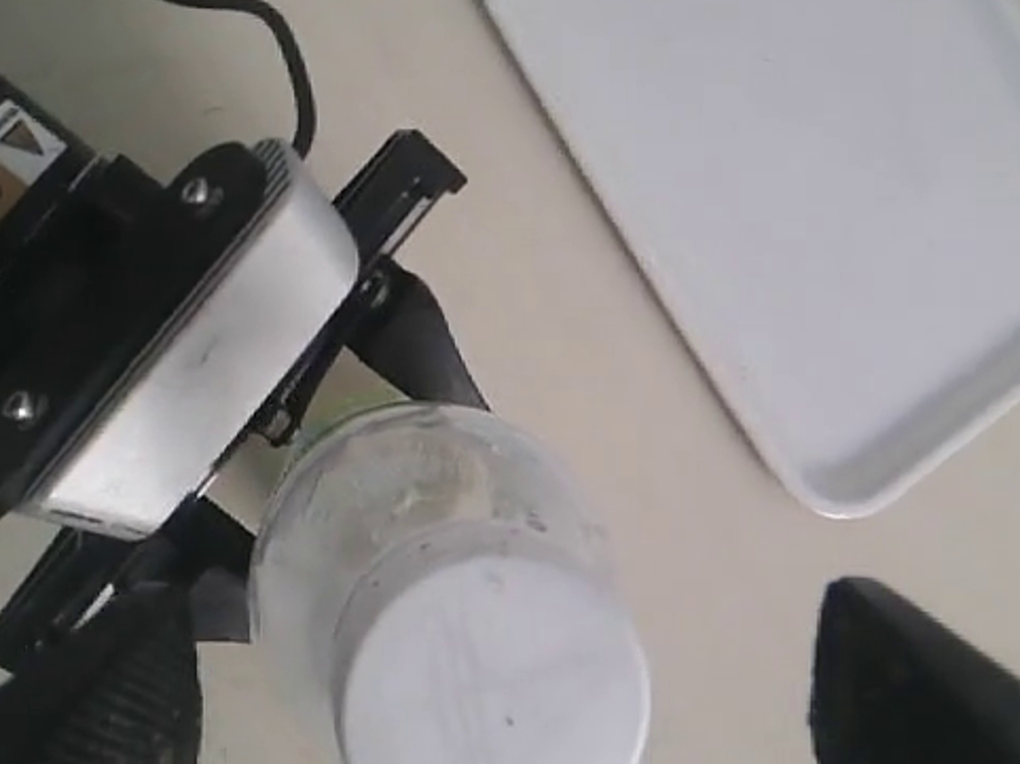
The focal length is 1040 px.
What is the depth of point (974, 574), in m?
0.413
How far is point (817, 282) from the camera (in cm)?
40.5
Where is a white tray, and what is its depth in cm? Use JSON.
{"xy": [805, 100], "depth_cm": 41.1}
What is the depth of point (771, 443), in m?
0.392
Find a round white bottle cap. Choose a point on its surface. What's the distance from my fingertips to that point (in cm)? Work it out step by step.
Where the fingertips would meet: pixel (511, 661), depth: about 12.0 cm
Round white bottle cap: pixel (494, 695), depth: about 13.6 cm
Ahead = object depth - fingertip depth = 13.6 - 12.0 = 1.6 cm
Right of the fingertips: about -0.2 cm
Down from the fingertips: about 0.9 cm
Distance = sqrt(ahead^2 + right^2 + down^2) = sqrt(1.6^2 + (-0.2)^2 + 0.9^2) = 1.8 cm
